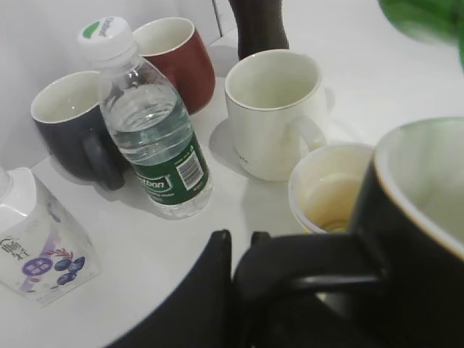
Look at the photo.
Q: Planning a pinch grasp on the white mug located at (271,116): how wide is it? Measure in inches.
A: Around 3.1in
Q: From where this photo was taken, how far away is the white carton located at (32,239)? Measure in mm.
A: Around 245mm
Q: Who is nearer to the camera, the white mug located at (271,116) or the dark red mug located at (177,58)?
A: The white mug
